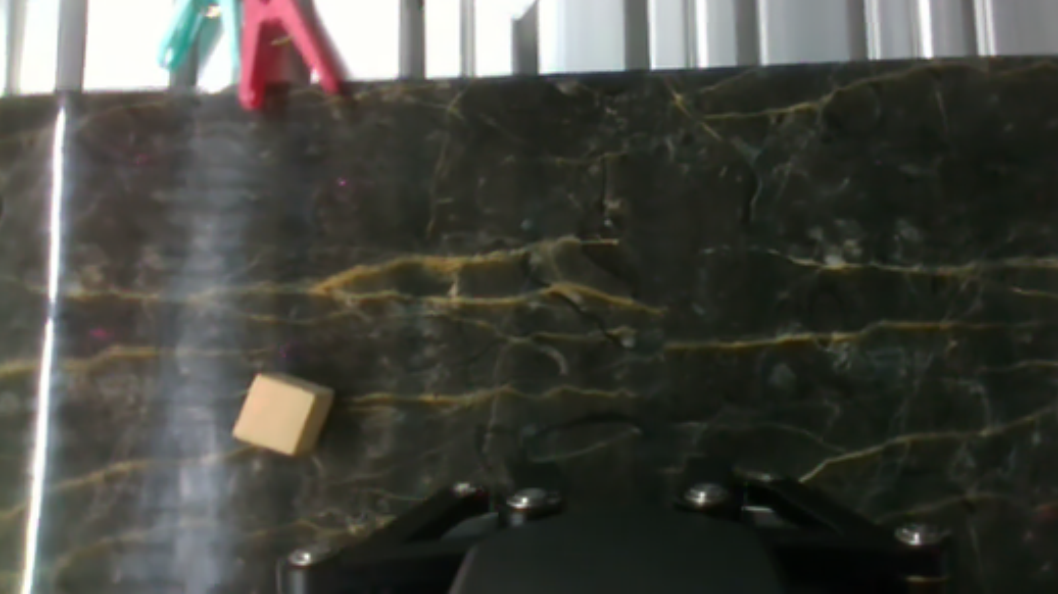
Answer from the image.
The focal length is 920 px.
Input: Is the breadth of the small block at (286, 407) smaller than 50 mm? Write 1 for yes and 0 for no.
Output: 1
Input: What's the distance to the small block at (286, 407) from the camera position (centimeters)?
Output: 28.7 cm
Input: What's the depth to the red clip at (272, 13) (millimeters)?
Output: 310 mm
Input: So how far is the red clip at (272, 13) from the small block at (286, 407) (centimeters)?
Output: 13.0 cm
